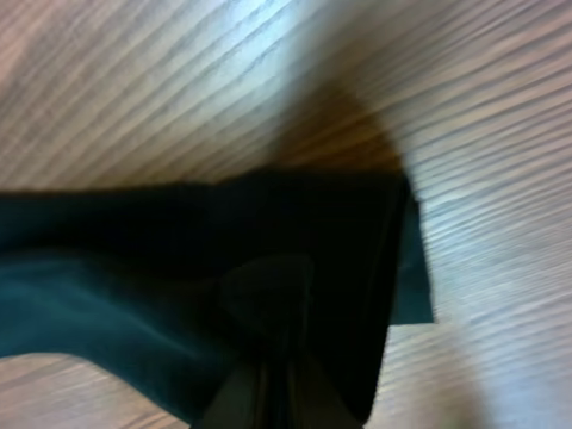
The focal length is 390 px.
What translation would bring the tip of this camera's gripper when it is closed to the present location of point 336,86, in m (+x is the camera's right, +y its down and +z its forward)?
(0.028, -0.100, 0.102)

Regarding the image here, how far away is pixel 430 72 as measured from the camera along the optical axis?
0.19m

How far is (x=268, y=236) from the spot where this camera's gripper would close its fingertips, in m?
0.14

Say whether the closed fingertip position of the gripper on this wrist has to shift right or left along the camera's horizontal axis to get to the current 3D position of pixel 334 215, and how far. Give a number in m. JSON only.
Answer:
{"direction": "right", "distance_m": 0.029}

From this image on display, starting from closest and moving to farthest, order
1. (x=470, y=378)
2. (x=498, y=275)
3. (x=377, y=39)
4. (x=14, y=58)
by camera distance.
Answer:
(x=377, y=39), (x=14, y=58), (x=498, y=275), (x=470, y=378)

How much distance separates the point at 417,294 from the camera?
0.26 metres

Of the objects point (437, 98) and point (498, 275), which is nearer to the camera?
point (437, 98)

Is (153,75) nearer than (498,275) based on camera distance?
Yes

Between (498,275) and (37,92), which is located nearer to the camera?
(37,92)

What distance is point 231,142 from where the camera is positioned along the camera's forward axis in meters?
0.22

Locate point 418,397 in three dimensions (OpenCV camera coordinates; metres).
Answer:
(0.107, 0.148, 0.315)

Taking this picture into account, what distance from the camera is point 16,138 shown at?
0.23m

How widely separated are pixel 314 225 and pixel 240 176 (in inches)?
2.07

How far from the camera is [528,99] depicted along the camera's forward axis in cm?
19.1

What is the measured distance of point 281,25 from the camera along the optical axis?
185mm

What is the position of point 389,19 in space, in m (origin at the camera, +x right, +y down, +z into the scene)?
(0.048, -0.091, 0.179)

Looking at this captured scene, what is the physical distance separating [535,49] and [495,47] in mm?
18

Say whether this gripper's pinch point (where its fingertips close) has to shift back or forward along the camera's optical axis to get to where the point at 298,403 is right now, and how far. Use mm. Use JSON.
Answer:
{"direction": "back", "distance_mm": 34}

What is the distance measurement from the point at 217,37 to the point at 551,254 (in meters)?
0.23

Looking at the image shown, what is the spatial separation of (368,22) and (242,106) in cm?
7.5

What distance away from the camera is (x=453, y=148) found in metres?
0.21

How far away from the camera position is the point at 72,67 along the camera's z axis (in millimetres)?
204

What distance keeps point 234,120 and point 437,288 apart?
0.555 ft

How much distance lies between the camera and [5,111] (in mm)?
221

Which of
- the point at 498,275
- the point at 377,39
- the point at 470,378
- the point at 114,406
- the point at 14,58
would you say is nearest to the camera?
the point at 377,39

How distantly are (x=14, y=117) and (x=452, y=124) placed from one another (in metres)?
0.25

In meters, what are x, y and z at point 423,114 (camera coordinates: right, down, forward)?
(0.071, -0.051, 0.200)
